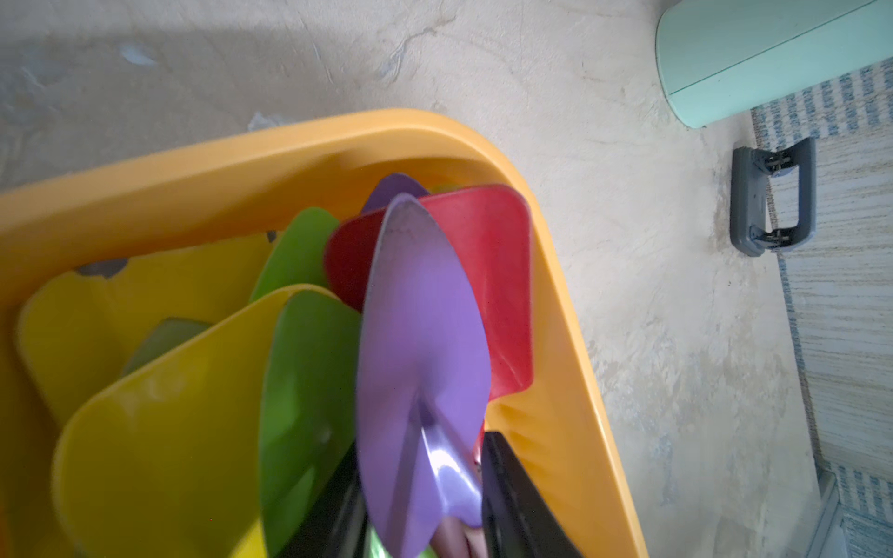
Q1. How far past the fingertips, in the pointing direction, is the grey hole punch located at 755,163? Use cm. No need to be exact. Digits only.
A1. 28

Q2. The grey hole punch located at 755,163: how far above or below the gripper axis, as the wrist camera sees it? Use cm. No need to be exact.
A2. up 3

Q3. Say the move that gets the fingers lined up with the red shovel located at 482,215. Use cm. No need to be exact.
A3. right 2, up 6

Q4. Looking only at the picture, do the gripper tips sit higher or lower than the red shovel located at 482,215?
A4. lower

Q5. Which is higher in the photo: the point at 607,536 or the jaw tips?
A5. the jaw tips

